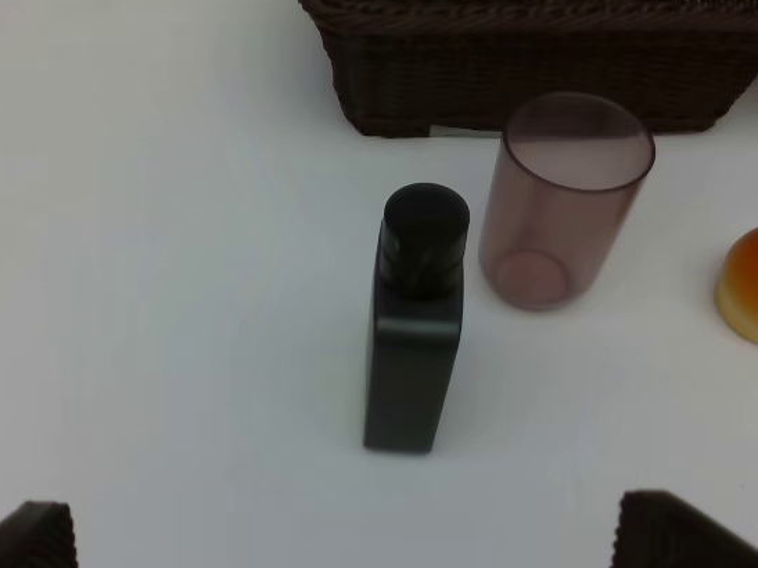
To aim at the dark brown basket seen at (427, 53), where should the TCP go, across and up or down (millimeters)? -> right by 55mm and up by 29mm
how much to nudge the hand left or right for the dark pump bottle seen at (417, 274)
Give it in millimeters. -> right by 33mm
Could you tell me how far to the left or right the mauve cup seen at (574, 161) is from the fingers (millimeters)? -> right by 119mm
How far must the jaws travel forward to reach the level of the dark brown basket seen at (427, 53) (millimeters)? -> 361mm
